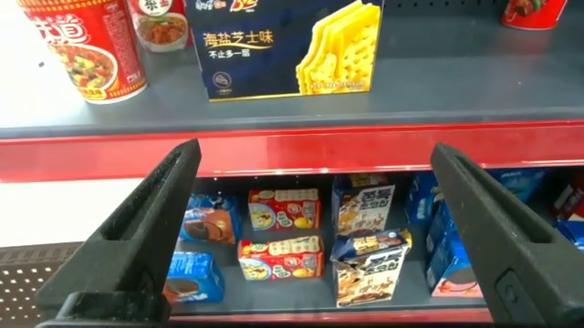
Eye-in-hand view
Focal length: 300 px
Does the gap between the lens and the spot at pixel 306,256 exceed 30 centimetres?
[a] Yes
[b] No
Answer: a
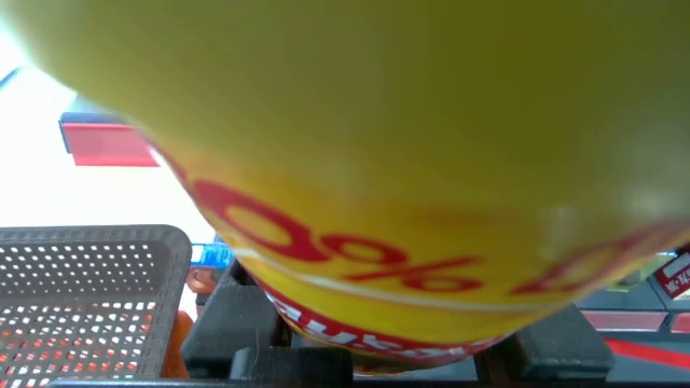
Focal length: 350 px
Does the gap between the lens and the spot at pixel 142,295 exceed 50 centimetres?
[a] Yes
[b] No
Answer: b
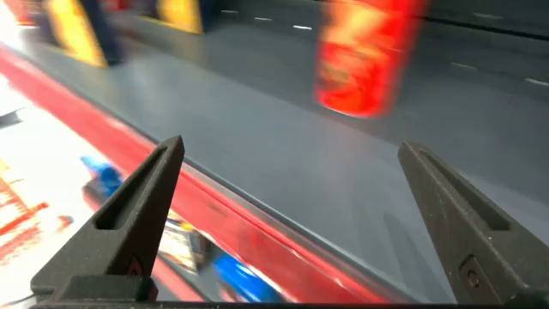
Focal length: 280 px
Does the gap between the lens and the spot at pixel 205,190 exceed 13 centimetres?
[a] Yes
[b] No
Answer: a
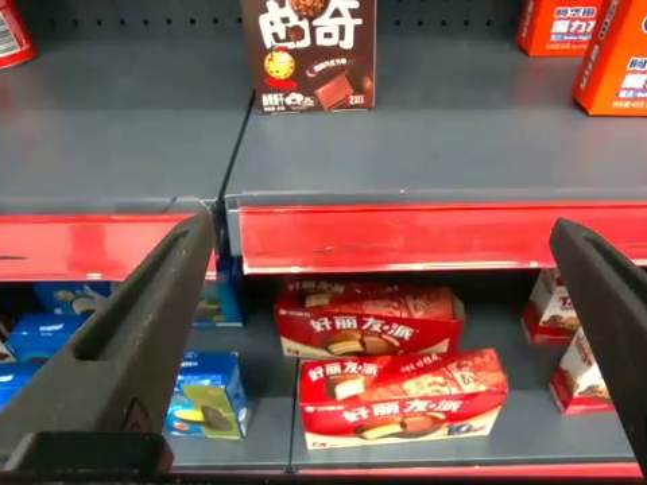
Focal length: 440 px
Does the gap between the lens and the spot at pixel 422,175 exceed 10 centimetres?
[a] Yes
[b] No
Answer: a
